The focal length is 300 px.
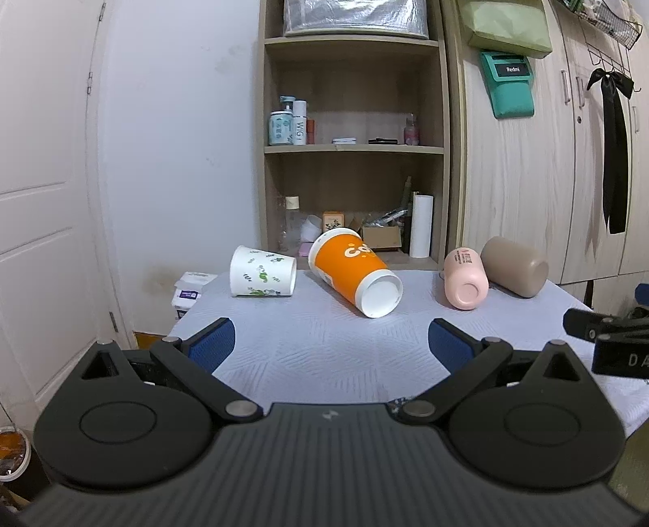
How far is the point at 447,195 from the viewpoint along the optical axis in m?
0.762

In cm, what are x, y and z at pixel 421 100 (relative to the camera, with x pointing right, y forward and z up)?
(30.9, 87.6, 50.8)

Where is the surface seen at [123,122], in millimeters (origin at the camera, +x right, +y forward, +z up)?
(-910, 1021, 587)

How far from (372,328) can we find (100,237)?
134.1 cm

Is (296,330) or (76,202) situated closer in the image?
(296,330)

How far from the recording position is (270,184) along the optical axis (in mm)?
818

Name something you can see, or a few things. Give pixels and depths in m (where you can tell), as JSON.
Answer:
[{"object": "white door", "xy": [44, 202]}, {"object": "pink cup", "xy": [465, 279], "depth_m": 0.361}, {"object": "table", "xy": [324, 356], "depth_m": 0.293}, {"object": "orange paper cup", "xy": [354, 272], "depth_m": 0.374}, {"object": "taupe cup", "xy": [514, 267], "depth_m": 0.401}, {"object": "box", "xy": [190, 290], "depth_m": 0.942}]

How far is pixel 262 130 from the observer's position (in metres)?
0.730

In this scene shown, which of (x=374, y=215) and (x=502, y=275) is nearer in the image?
(x=502, y=275)

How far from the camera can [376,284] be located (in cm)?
35.6

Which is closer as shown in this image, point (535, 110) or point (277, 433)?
point (277, 433)

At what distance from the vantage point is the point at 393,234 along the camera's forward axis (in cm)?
91.5

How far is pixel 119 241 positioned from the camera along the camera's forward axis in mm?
1179

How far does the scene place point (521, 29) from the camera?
461mm

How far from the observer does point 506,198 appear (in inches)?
27.27

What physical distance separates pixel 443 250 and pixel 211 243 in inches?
34.89

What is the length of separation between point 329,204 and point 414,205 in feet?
1.078

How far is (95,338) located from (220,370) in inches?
50.33
